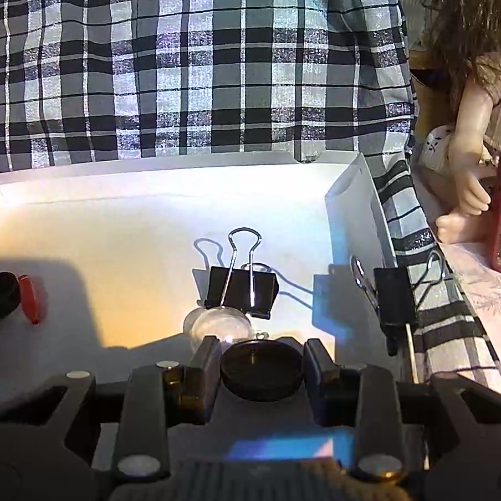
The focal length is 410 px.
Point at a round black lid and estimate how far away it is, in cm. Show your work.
Pixel: (264, 369)
Endpoints: (262, 338), (262, 402)
Size in pixels = 402 − 338 = 64 px
Actual size ≈ 2.4 cm
Distance = focal length × actual size ÷ size in pixels = 410 × 2.4 ÷ 64 = 15.4 cm
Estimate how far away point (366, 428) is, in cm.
6.7
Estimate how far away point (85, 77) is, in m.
0.276
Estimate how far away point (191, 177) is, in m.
0.285
